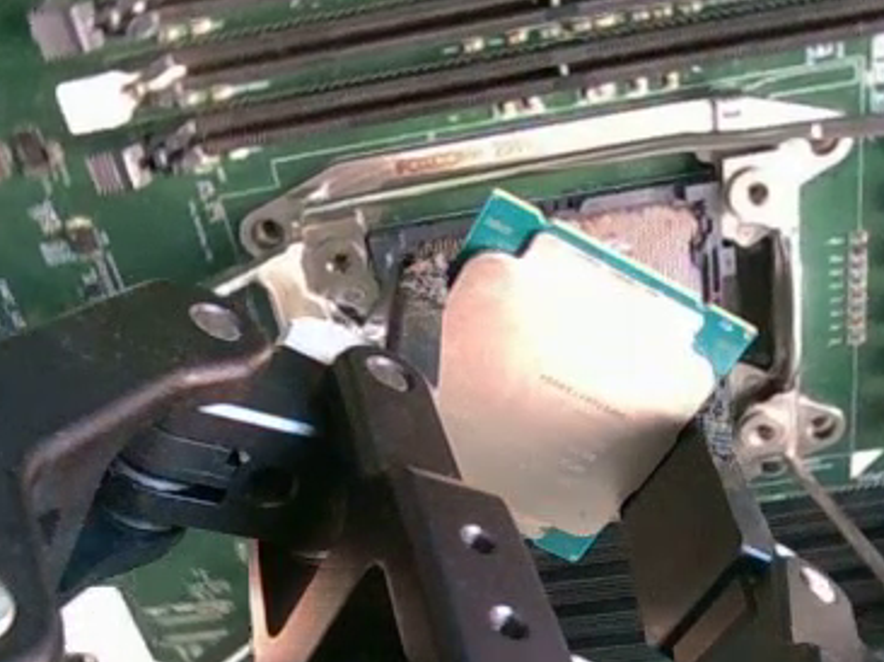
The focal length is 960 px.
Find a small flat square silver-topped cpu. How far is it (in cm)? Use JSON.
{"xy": [590, 356], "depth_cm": 14.3}
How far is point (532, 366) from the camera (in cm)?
14.4
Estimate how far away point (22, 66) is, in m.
0.151
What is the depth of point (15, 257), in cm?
16.8
